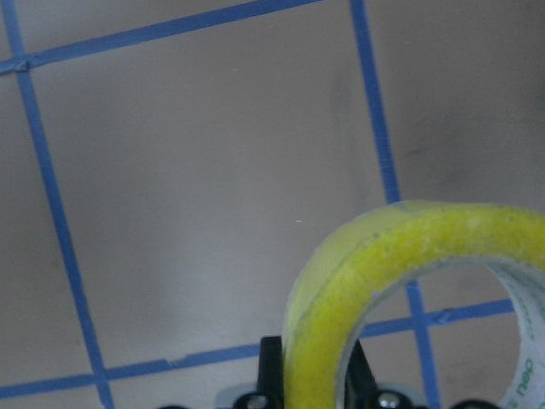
sensor-to-point at [59, 220] distance: 334mm.
sensor-to-point at [468, 144] distance: 306mm.
nearest pick (the point at [421, 30], the point at [50, 341]): The point at [421, 30].
true distance the point at [421, 30] to the point at [456, 94]: 49mm.
measured depth of the point at [106, 146]: 325mm.
range to the point at [270, 112]: 314mm.
the point at [456, 94] distance from lens: 303mm.
